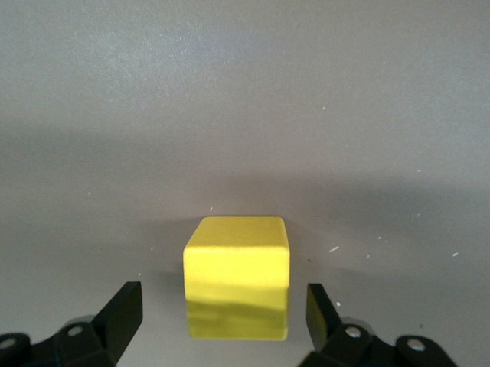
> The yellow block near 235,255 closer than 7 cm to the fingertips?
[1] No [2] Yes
2
